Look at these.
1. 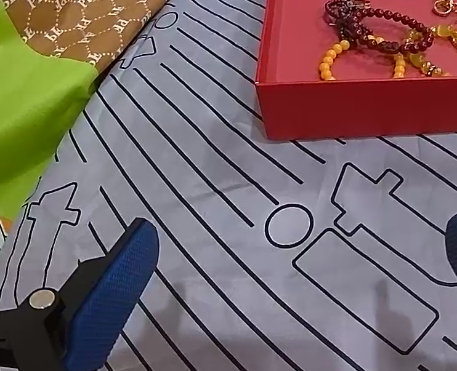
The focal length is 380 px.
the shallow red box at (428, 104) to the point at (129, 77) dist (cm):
22
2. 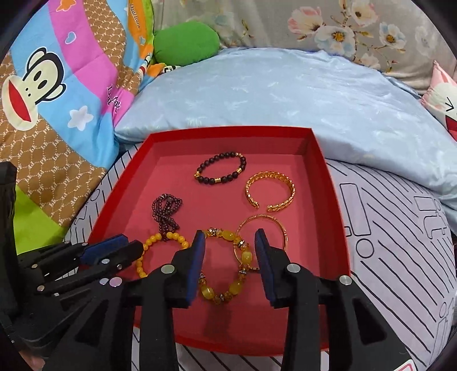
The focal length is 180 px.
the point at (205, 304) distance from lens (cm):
14
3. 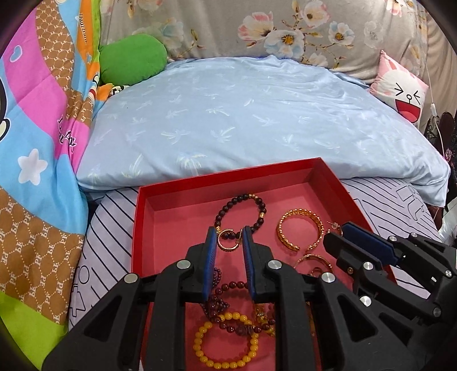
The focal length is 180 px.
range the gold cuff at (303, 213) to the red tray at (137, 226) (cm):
19
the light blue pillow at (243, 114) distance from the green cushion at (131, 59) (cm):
61
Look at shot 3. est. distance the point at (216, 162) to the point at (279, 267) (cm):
17
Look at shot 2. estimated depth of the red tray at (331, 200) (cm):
14
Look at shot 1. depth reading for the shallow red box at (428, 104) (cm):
18
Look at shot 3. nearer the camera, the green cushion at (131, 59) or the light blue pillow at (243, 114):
light blue pillow
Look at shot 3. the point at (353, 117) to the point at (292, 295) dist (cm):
48
